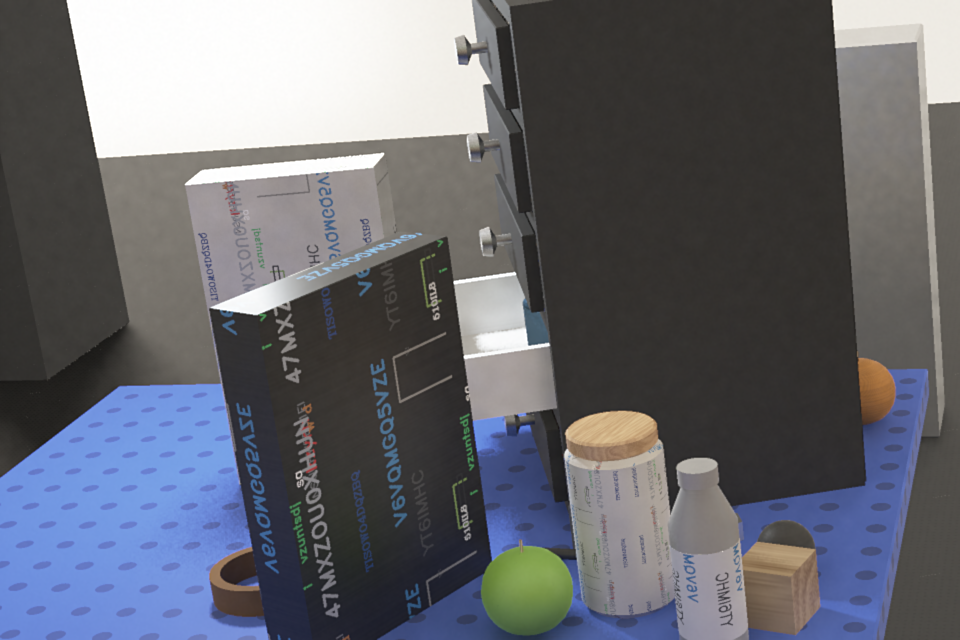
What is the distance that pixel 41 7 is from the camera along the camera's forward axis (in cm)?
433.8

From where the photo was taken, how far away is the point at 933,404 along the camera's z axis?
129.72 inches

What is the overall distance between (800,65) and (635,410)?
326 millimetres

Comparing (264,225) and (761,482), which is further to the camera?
(264,225)

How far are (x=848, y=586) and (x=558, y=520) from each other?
11.69 inches

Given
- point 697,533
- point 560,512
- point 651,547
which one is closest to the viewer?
point 697,533

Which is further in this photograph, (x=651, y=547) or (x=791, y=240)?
(x=791, y=240)

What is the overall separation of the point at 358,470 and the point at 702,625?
292 mm

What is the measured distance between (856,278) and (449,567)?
187.0 cm

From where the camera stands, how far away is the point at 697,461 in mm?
1371

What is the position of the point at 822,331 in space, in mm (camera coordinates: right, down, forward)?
(297, 10, 1607)

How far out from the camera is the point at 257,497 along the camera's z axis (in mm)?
1421

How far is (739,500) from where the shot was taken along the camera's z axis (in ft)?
5.40

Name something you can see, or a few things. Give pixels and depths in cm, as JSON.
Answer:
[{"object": "jar", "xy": [620, 513], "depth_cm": 143.4}, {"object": "bottle", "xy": [706, 557], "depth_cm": 135.7}]

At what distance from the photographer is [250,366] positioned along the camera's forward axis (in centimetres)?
137.6

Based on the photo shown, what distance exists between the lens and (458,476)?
5.056ft

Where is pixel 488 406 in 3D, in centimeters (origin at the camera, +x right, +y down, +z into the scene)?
(0.7, 7.6, 162.9)

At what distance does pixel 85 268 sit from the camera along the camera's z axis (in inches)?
176.89
